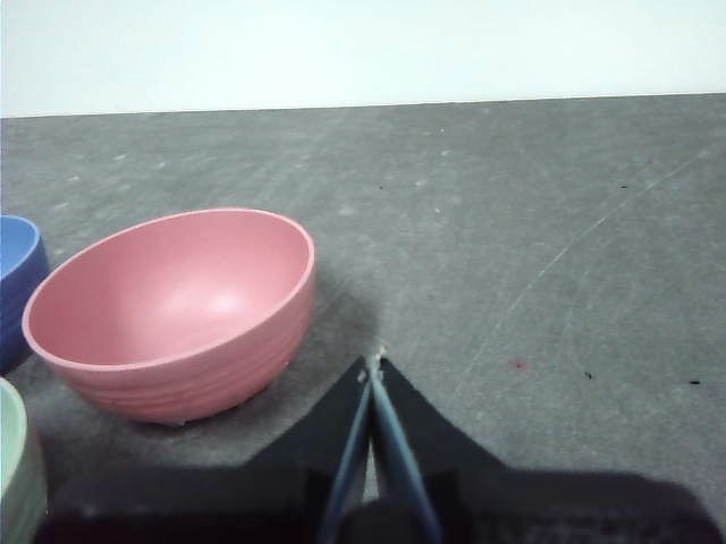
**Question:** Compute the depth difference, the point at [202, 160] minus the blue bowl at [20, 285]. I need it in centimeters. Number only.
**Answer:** 32.9

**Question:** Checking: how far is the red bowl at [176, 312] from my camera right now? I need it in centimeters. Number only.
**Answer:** 33.7

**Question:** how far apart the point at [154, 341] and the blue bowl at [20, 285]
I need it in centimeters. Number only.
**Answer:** 8.2

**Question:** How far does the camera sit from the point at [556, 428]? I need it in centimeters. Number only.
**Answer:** 25.7

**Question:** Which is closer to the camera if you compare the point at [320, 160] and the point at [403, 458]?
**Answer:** point at [403, 458]

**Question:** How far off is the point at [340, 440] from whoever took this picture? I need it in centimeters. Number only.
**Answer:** 8.8

